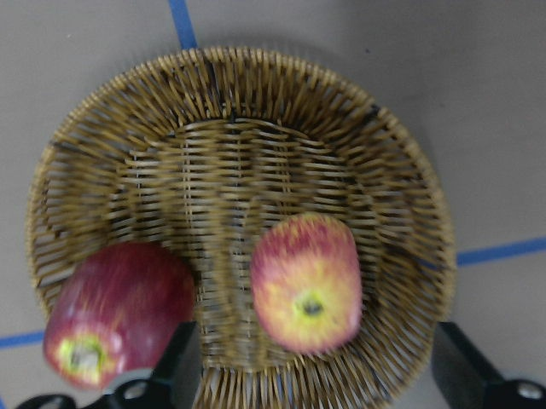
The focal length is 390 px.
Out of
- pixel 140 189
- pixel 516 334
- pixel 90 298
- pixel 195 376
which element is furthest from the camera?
pixel 516 334

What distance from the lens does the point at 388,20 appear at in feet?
0.679

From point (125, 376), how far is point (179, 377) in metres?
0.020

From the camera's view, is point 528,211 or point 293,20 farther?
point 528,211

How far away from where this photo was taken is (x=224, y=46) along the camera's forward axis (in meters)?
0.216

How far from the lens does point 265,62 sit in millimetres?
182

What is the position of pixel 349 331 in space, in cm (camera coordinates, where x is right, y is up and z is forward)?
(3.4, -6.0, 18.4)

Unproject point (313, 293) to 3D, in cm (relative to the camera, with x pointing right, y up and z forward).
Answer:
(1.6, -4.0, 17.7)

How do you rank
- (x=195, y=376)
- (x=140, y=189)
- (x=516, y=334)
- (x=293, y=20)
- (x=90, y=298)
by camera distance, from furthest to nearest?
(x=516, y=334) → (x=140, y=189) → (x=293, y=20) → (x=90, y=298) → (x=195, y=376)

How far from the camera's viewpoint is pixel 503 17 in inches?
8.07

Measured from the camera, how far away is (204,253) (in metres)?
0.239

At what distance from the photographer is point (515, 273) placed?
242mm

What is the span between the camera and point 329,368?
0.837ft

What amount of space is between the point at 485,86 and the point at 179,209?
0.185 m

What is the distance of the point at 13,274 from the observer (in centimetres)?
26.3

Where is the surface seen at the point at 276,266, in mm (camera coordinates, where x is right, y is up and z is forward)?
(0, -30, 188)

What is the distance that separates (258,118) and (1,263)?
0.199 metres

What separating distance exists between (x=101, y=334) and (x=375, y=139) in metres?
0.159

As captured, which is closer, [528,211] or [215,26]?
[215,26]

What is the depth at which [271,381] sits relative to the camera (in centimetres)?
26.0

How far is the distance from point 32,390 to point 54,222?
14.8 centimetres

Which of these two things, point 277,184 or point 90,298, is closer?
point 90,298

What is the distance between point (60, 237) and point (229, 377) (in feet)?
0.452
